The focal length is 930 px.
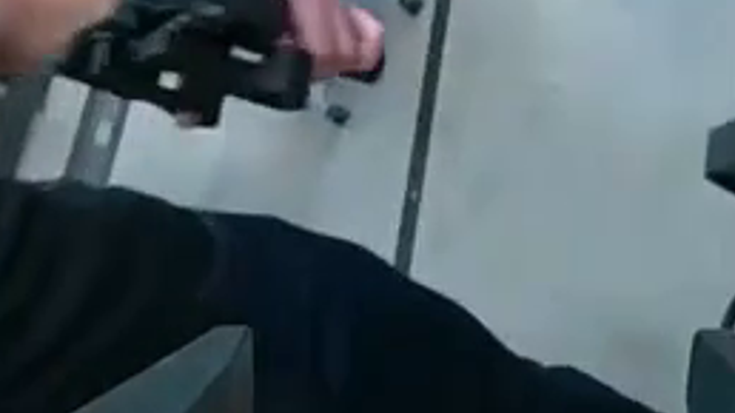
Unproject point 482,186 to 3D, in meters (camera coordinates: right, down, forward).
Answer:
(0.275, -0.047, 2.192)

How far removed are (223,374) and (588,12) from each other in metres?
2.102

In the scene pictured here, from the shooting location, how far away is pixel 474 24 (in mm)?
2473

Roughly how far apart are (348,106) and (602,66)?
1.114 metres

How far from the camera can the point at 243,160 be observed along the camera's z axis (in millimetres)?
3498

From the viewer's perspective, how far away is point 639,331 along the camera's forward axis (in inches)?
64.47

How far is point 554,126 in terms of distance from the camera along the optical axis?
203.7 cm

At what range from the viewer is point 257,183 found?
330.5 cm

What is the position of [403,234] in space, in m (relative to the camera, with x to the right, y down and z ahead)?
(0.094, 0.074, 2.409)

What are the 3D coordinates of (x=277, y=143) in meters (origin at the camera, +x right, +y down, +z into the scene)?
(-0.314, -0.221, 3.276)

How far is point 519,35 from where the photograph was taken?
7.468ft

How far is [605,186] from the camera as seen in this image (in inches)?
72.50

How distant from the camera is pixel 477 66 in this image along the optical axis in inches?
94.06

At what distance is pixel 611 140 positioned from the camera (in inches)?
73.66
